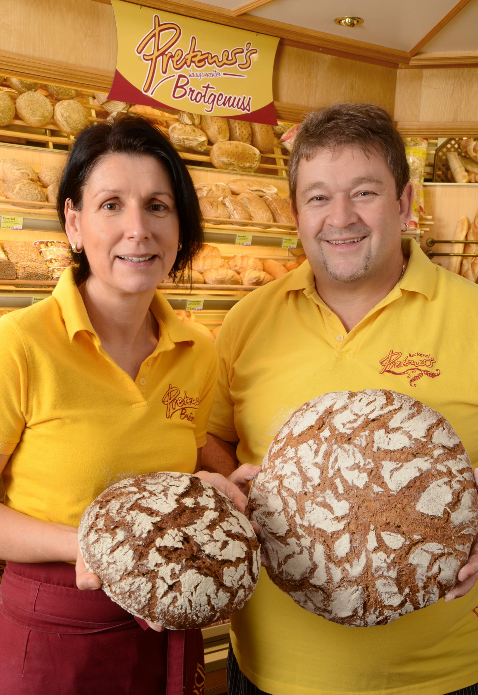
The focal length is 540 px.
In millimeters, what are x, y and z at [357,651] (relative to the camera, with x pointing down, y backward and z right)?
(698, -1250, 273)

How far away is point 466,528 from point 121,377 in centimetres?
78

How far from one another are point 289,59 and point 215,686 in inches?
138

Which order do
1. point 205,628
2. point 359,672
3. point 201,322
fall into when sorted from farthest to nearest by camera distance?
point 201,322
point 205,628
point 359,672

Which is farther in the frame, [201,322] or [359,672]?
[201,322]

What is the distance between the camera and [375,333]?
139 centimetres

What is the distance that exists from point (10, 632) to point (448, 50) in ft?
12.7

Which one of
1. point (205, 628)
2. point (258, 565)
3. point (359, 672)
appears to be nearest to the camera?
point (258, 565)

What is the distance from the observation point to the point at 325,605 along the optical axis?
1.07m

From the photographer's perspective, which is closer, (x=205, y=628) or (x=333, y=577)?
(x=333, y=577)

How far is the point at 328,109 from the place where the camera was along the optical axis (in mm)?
1452

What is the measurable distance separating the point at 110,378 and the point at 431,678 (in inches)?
40.3

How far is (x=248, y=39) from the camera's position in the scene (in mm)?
3168

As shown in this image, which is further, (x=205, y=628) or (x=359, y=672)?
(x=205, y=628)

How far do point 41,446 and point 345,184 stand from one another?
3.14ft

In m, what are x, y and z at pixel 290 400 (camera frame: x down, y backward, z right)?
(0.14, -1.40, 0.13)

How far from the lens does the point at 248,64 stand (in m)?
3.22

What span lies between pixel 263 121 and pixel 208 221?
845 mm

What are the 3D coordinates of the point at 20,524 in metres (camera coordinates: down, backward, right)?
(0.36, -1.12, -0.45)

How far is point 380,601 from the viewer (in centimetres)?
103

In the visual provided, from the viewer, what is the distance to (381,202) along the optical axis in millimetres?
1401

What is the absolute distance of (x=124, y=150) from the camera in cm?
120

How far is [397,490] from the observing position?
104cm
